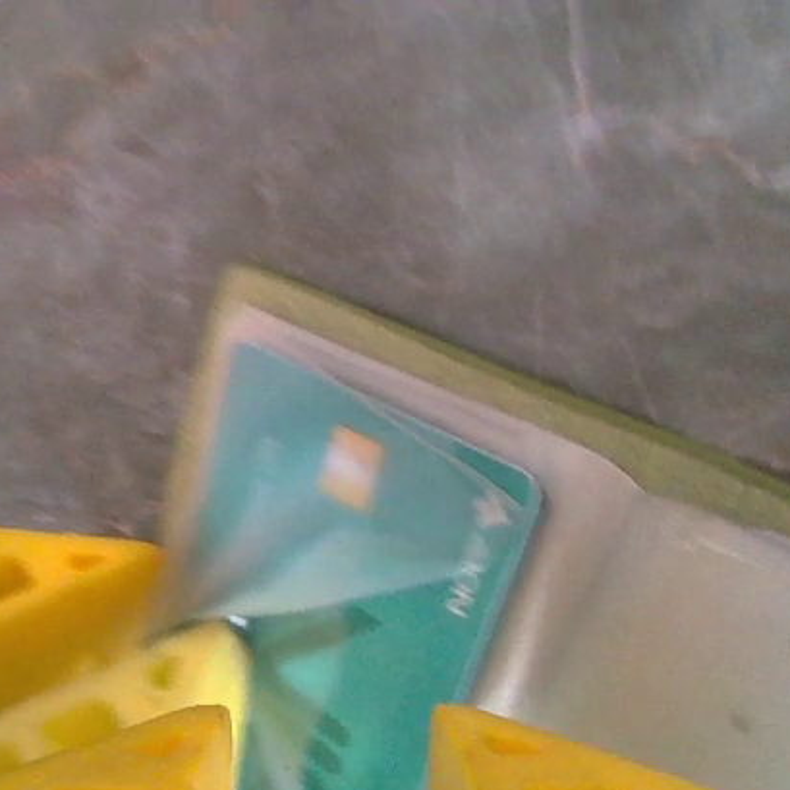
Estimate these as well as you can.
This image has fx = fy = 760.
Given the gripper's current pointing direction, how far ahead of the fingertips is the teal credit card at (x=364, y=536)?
approx. 2.6 cm
